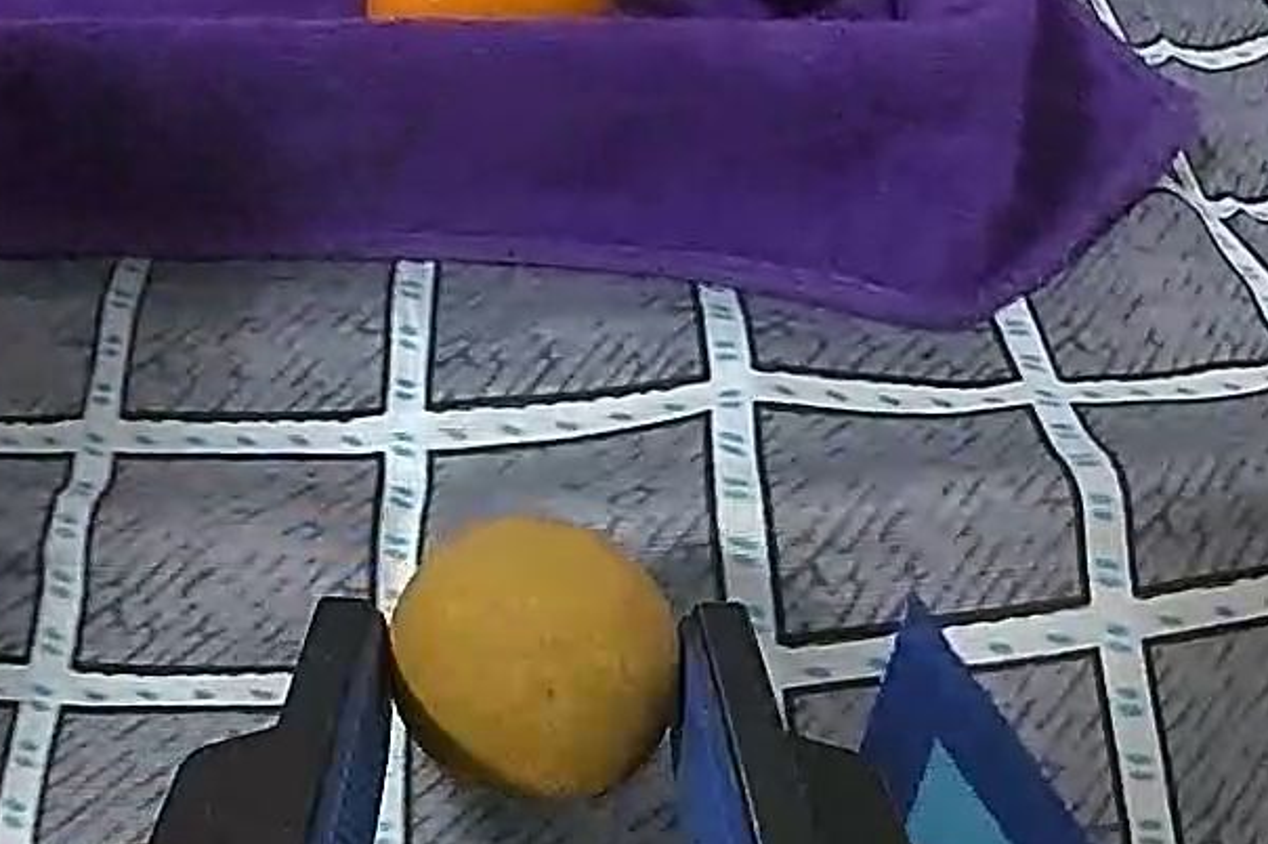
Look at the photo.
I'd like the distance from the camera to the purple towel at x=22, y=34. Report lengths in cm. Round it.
Approximately 17 cm.
